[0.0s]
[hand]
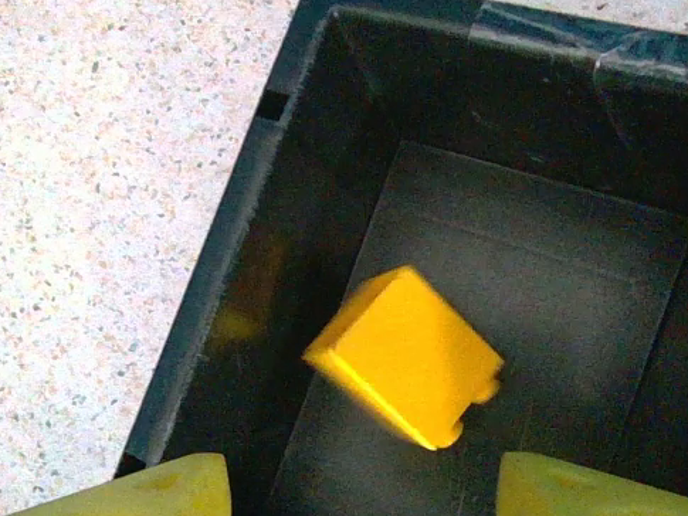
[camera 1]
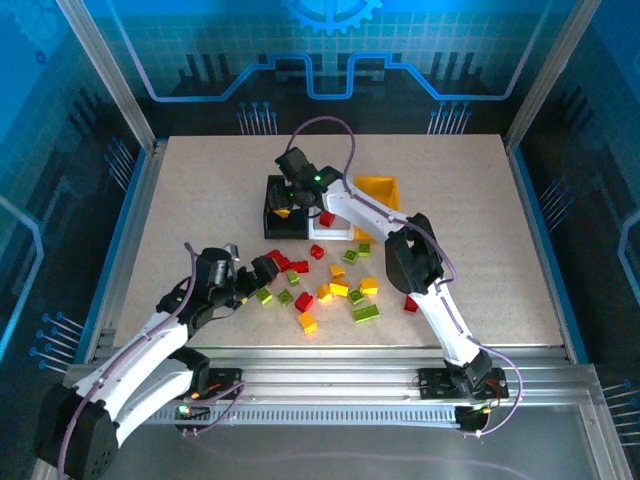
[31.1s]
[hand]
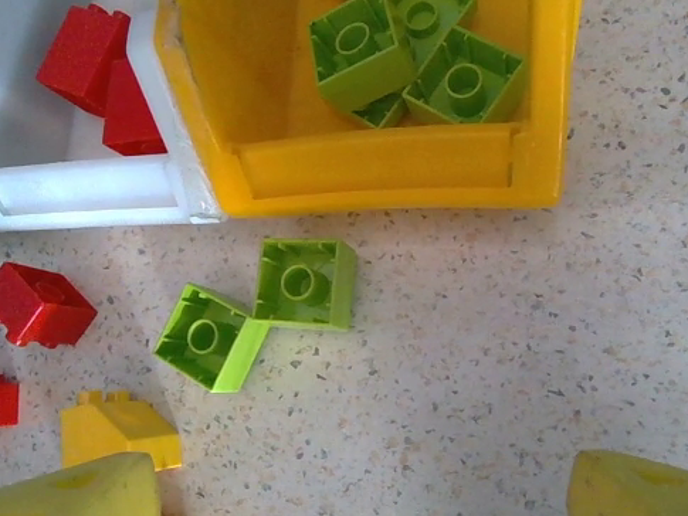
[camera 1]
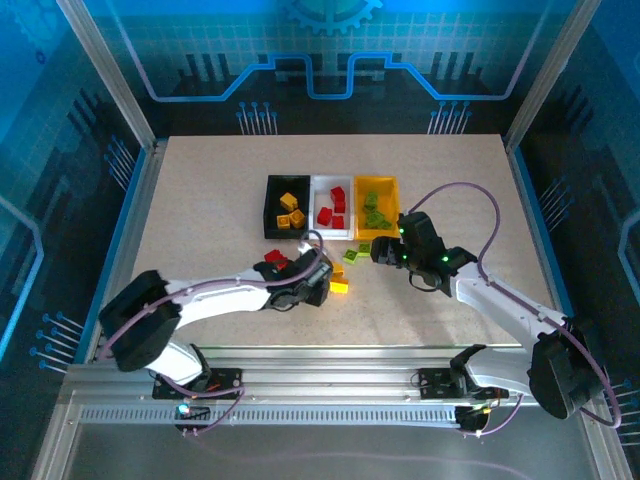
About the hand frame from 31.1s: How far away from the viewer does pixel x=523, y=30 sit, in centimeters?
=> 21.5 cm.
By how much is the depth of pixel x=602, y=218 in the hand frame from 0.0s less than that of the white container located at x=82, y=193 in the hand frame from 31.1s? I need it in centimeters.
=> 5.1 cm.
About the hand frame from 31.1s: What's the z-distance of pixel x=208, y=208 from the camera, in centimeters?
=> 20.6 cm.
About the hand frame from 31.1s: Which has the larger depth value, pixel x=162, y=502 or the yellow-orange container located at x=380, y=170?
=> Pixel x=162, y=502.
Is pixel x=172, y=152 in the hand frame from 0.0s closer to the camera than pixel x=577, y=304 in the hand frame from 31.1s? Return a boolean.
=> False
